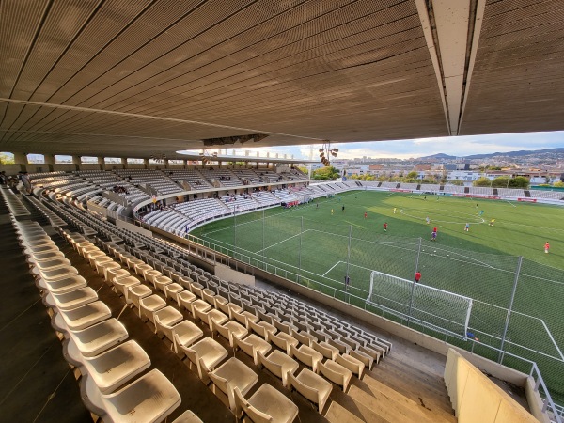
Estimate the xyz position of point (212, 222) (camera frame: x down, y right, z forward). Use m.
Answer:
(1.25, -8.01, 27.20)

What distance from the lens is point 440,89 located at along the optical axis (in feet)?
14.8

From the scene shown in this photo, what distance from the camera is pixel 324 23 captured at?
2543 millimetres

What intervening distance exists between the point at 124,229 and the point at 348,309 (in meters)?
12.2

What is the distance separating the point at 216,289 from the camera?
7426 mm

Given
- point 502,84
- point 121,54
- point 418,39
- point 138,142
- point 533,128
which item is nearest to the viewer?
point 418,39

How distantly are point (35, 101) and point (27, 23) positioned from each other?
421 centimetres

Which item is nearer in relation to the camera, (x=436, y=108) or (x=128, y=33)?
(x=128, y=33)

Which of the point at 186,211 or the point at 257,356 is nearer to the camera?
the point at 257,356

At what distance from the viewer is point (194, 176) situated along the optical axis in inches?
1405

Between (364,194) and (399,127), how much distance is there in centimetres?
4922

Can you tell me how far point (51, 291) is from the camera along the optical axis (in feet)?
11.7

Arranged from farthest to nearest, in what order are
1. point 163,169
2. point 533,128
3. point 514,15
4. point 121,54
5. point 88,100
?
point 163,169
point 533,128
point 88,100
point 121,54
point 514,15

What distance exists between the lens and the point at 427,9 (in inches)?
88.8

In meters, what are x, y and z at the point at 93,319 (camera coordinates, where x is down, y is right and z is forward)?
(1.53, -2.68, 3.34)

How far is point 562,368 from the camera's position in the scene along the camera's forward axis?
7715mm

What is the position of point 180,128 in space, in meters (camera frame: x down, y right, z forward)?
(-3.29, -4.00, 9.28)

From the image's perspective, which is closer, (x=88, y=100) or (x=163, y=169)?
(x=88, y=100)

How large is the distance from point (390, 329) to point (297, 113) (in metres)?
7.64

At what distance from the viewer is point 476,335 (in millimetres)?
9156

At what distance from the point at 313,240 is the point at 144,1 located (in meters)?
19.1

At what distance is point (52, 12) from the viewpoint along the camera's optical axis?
2.42 meters

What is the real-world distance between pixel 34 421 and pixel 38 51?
439 cm
